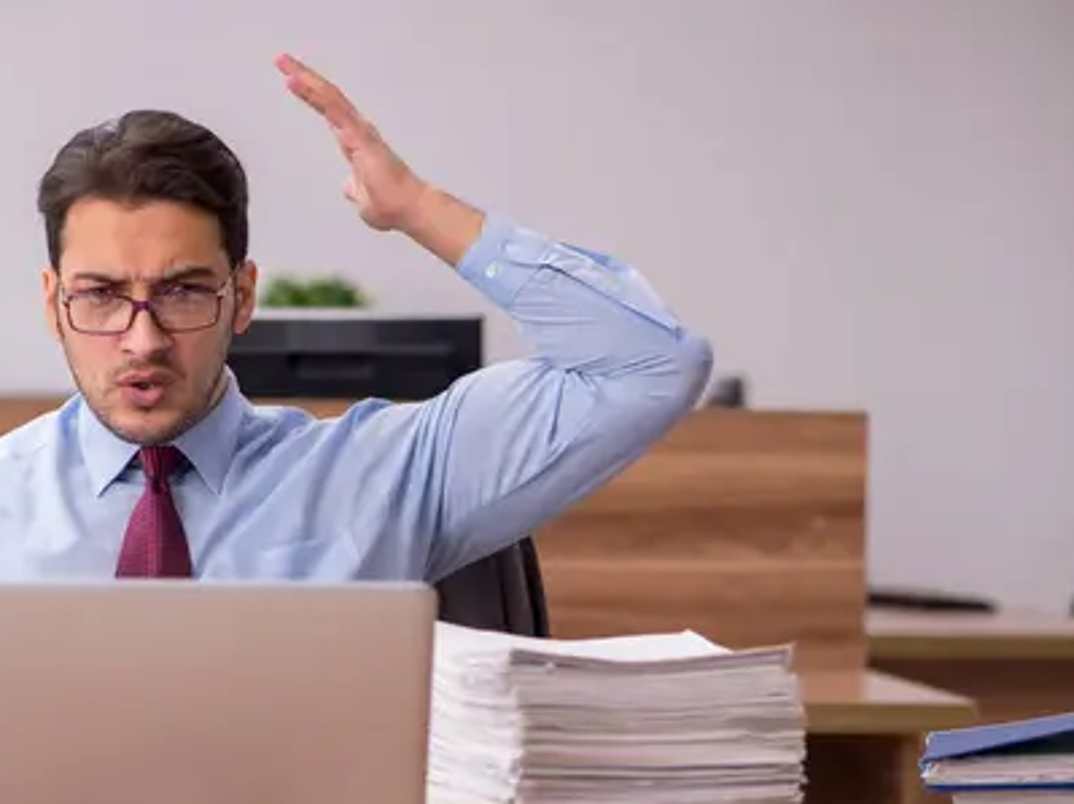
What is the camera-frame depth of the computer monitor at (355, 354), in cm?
410.0
